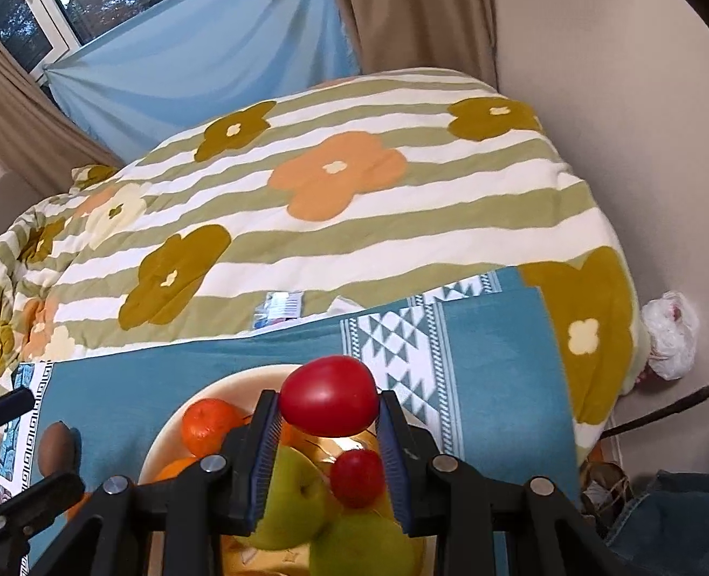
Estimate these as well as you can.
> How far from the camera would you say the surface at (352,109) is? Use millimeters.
About 772 mm.
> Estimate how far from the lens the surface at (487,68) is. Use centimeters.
Maybe 91.8 cm.
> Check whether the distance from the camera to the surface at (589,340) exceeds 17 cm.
Yes.
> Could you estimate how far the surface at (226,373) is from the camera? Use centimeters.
About 23.0 cm from the camera.
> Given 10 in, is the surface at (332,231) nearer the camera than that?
No.
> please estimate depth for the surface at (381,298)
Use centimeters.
I'd say 45.9 cm.
